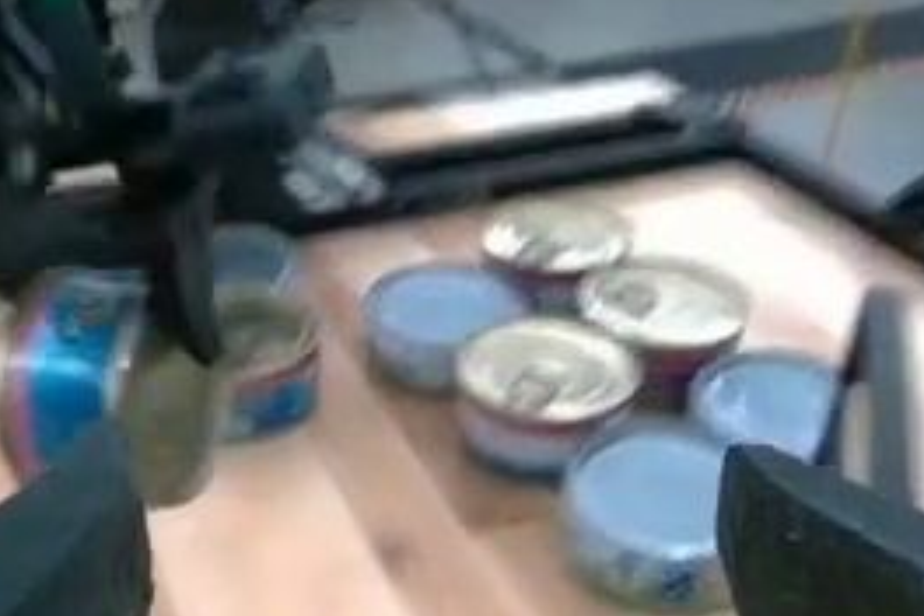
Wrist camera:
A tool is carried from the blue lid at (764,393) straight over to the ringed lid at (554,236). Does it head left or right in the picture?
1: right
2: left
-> 2: left
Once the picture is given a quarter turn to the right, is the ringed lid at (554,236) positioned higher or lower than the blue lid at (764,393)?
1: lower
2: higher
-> 2: higher
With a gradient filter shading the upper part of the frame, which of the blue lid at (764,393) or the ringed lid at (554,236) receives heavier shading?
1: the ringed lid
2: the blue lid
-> 1: the ringed lid
